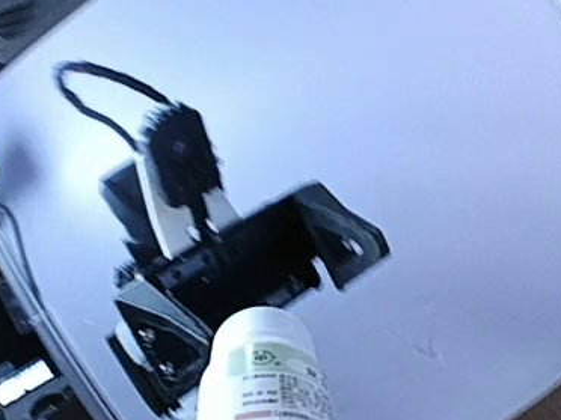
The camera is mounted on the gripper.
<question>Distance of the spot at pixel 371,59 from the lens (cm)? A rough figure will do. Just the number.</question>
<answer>75</answer>
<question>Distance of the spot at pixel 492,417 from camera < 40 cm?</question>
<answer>No</answer>
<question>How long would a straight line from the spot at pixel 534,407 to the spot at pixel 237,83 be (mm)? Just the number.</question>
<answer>672</answer>
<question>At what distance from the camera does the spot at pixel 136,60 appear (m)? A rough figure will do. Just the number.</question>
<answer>0.77</answer>
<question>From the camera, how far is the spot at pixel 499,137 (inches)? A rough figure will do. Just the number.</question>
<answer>29</answer>
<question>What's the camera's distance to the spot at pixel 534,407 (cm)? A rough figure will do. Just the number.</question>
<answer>67</answer>
